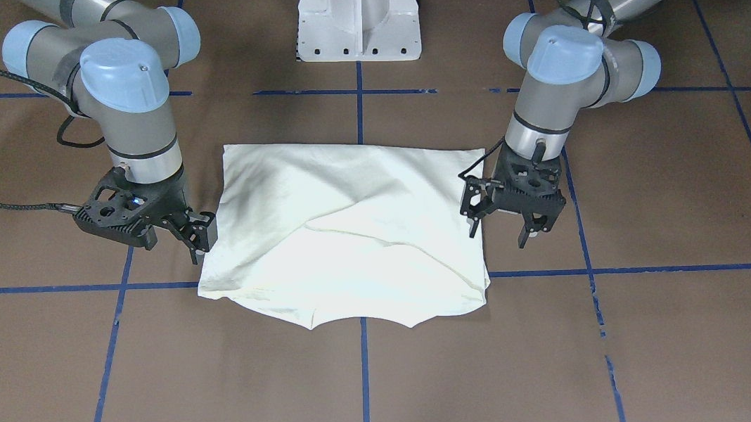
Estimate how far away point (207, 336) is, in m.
0.78
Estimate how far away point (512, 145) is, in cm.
63.3
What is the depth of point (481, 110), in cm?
100.1
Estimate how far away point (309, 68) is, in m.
1.02
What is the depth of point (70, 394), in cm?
73.3
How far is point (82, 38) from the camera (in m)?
0.54
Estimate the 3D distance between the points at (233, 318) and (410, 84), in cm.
57.6
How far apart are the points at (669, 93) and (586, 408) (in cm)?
68.2
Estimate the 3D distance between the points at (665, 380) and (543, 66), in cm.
56.0
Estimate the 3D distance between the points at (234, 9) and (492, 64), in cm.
58.1
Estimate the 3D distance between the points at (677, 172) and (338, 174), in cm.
66.7
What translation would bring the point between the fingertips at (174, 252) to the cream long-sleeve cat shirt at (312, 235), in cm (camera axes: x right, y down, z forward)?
19.0, -2.1, 10.0
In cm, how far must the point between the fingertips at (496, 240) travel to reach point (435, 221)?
13.3
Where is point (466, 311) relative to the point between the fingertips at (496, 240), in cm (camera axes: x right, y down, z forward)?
-4.0, 12.1, 4.8
